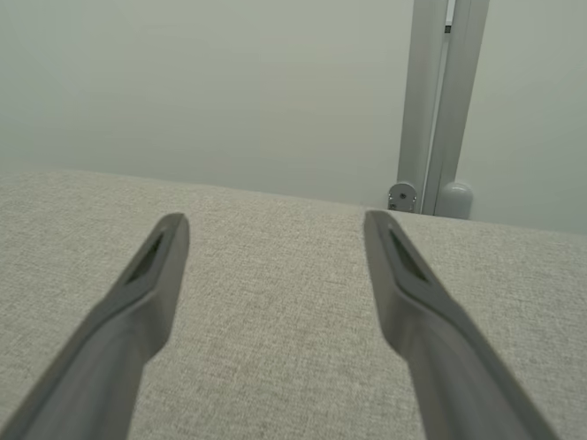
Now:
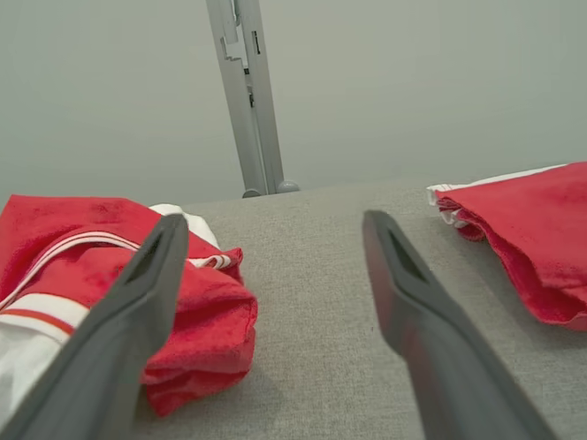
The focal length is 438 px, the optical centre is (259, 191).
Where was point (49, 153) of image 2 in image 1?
[164, 79]
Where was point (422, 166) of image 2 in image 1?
out of view
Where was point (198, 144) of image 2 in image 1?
[350, 105]
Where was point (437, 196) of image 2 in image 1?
out of view
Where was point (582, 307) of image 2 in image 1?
out of view
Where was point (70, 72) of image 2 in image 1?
out of view
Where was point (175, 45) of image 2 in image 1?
out of view
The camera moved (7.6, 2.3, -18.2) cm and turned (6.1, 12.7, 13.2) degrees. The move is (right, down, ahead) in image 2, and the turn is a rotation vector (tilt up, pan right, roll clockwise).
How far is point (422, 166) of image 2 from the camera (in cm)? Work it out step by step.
In image 1: out of view, so can't triangulate
Estimated depth: about 75.4 cm
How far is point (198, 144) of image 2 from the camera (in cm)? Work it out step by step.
In image 1: (350, 105)
Lens distortion: small
With the camera's turn undone = (350, 105) rotated by (-6.1, -12.7, -13.2) degrees = (236, 147)
Disparity in x = 236 - 198 = 38 px
Pixels from centre = 236 - 259 = -23 px
Depth = (focal length * move right - pixels from centre * move ahead) / disparity = (438 * 7.6 - (-23) * (-18.2)) / 38 = (3328.8 - 418.6) / 38 = 2910.2 / 38 = 76.6 cm
